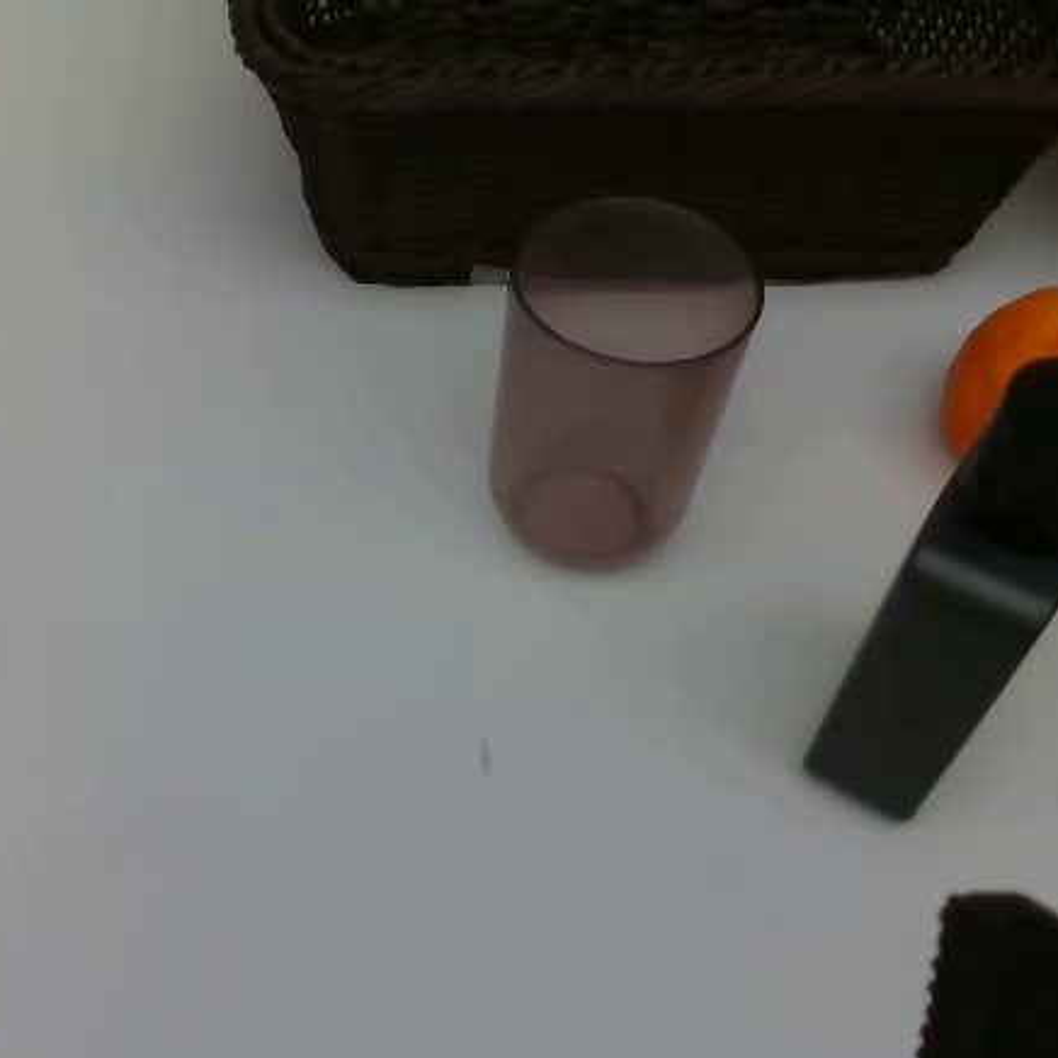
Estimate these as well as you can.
Question: How much jaw opening does the cup at (634, 302) require? Reply in plain English.
Answer: The real-world width of the cup at (634, 302) is close to 6.4 centimetres.

Question: Estimate depth: the bottle at (1003, 547). Reply in plain English.
Answer: Looking through the camera, the bottle at (1003, 547) is about 33.8 centimetres away.

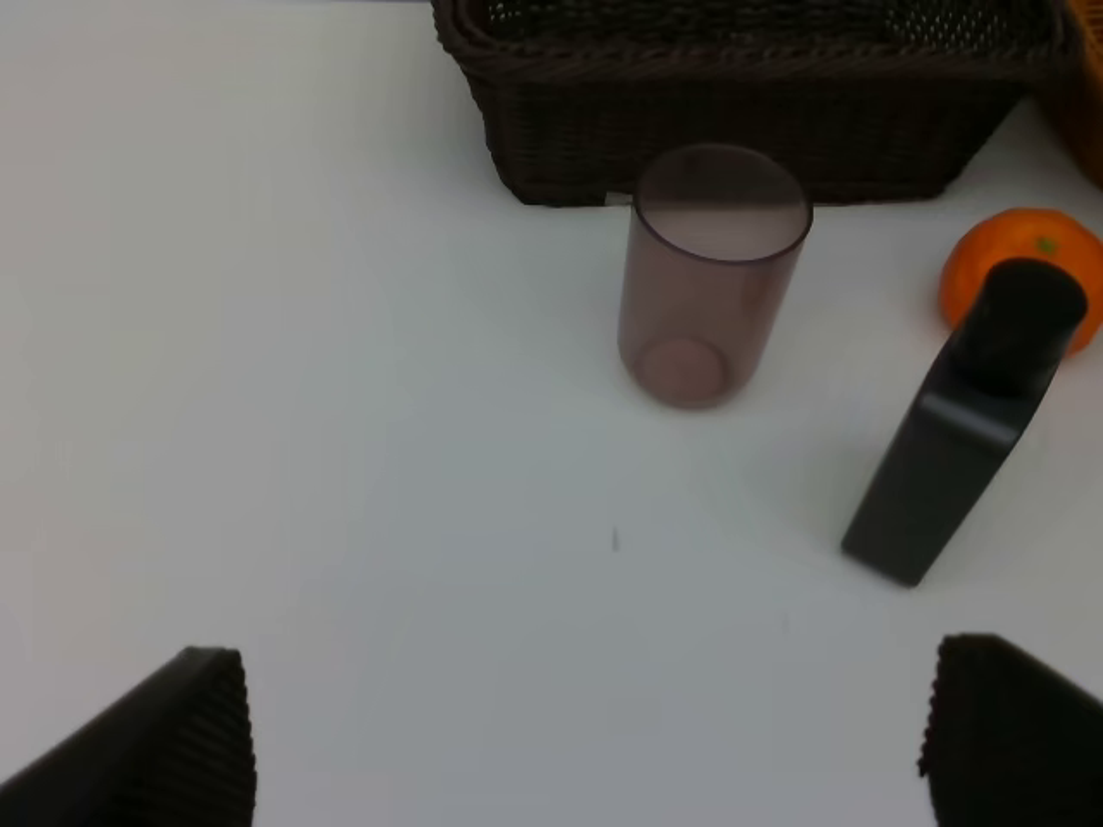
Question: Estimate depth: the bottle at (986, 386). Reply in plain English.
Answer: Looking through the camera, the bottle at (986, 386) is about 33.6 centimetres away.

